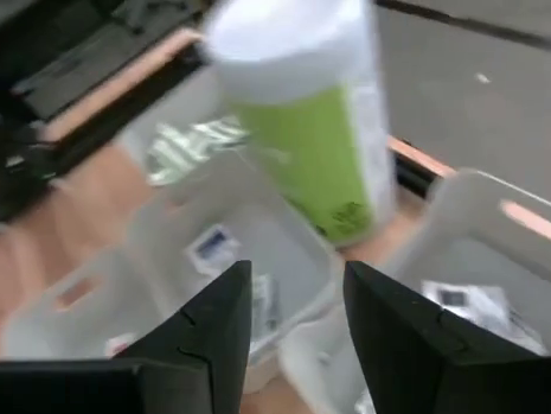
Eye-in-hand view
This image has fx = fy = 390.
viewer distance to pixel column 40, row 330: 35.7 cm
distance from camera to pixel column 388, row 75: 178.0 cm
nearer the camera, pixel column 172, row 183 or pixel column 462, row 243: Pixel column 462, row 243
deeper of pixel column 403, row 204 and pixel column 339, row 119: Pixel column 403, row 204
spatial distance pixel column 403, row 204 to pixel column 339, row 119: 16.0 cm
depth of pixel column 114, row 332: 39.0 cm
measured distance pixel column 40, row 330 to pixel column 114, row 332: 6.7 cm
